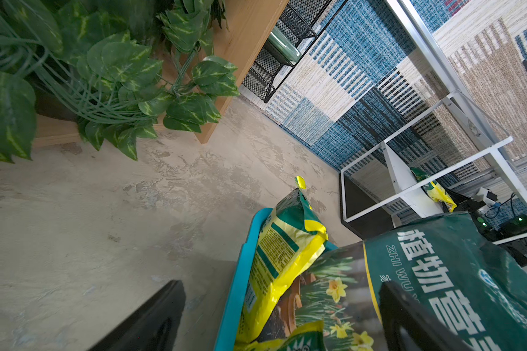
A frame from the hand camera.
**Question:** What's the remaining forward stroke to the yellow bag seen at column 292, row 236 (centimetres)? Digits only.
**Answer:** 10.3

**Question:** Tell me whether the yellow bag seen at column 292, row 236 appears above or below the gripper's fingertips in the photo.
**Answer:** above

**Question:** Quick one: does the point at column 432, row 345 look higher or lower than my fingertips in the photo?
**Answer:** lower

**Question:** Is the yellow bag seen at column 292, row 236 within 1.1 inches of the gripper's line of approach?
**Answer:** no

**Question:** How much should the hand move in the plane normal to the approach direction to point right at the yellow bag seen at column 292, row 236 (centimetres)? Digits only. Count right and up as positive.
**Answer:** 0.8, -6.3

